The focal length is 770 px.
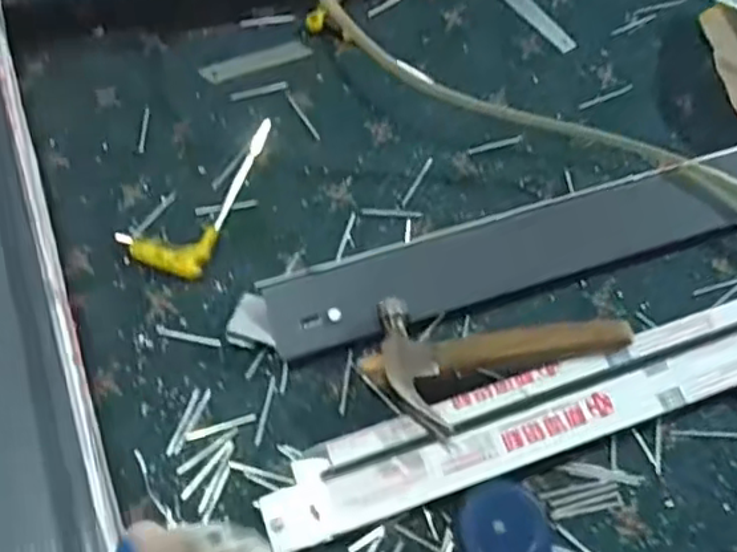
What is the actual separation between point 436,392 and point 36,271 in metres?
0.305

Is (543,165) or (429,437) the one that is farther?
(543,165)

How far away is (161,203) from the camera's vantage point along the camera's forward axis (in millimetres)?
642

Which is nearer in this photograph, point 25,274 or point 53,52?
point 25,274

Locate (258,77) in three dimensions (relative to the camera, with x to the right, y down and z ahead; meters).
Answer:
(-0.100, -0.180, 0.699)

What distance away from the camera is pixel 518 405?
0.551m

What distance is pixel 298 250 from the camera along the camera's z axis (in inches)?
24.77

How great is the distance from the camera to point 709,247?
0.641m

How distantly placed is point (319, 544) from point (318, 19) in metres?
0.459

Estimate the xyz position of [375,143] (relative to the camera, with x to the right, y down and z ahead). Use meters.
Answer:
(0.006, -0.116, 0.674)

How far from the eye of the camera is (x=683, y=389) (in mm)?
562

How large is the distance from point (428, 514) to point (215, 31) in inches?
18.68

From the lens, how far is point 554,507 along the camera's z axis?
55.2 cm

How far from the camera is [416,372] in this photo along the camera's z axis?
53.7 cm

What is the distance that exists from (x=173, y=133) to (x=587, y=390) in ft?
1.328

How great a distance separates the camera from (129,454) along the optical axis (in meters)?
0.556

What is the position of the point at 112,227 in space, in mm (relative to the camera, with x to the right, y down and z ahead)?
(-210, -40, 632)

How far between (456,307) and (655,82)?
0.295 m

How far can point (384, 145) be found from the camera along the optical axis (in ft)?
2.212

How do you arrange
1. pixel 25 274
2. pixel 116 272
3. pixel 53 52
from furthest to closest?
pixel 53 52, pixel 116 272, pixel 25 274

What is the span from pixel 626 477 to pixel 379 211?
0.931 ft

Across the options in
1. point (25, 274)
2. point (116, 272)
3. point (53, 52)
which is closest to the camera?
point (25, 274)

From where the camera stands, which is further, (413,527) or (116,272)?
(116,272)
